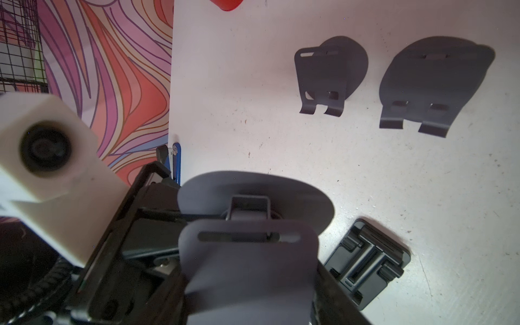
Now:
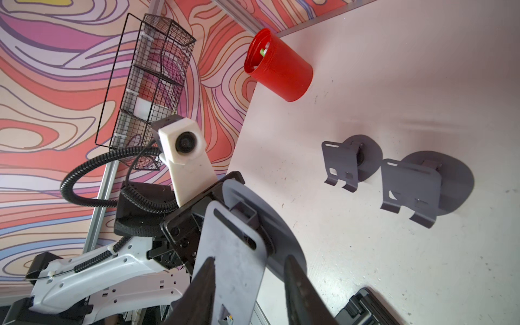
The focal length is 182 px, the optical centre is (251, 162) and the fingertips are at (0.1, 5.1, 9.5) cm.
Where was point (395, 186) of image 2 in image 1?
[402, 92]
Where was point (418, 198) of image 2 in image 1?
[431, 103]
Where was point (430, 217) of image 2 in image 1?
[443, 123]
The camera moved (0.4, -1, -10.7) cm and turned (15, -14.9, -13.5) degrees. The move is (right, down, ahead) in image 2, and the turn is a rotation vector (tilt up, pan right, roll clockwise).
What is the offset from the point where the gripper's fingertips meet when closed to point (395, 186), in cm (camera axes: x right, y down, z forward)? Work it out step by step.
Match in image 1: (402, 92)
Lens distortion: small
Corrected for the turn = (402, 92) rotated by (-15, 14.9, 13.5) degrees = (506, 181)
Shift in x = 506 - 395 = 111 px
Pixels from centre = 506 - 251 = 255 px
Depth = (focal length · move right - pixels from centre · move ahead) / shift = (182 · 0.4 - 255 · (-10.7)) / 111 = (72.8 - (-2728.5)) / 111 = 2801.3 / 111 = 25.2 cm
Right of the camera ≈ 20.0 cm
Down from the camera ≈ 3.1 cm
From the fingertips = (right, down, depth) - fingertips = (20.0, 3.1, 25.2) - (0.1, 5.1, 9.5) = (19.9, -2.0, 15.7) cm
Would the fingertips close on that exact spot? no
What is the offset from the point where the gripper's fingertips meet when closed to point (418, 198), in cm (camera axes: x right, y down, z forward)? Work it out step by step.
Match in image 1: (431, 103)
Lens distortion: small
Corrected for the turn = (431, 103) rotated by (-15, 14.9, 13.5) degrees = (561, 205)
Shift in x = 561 - 418 = 143 px
Pixels from centre = 561 - 251 = 310 px
Depth = (focal length · move right - pixels from centre · move ahead) / shift = (182 · 0.4 - 310 · (-10.7)) / 143 = (72.8 - (-3317)) / 143 = 3389.8 / 143 = 23.7 cm
Right of the camera ≈ 21.8 cm
Down from the camera ≈ 4.5 cm
From the fingertips = (right, down, depth) - fingertips = (21.8, 4.5, 23.7) - (0.1, 5.1, 9.5) = (21.7, -0.6, 14.2) cm
Would the fingertips close on that exact spot? no
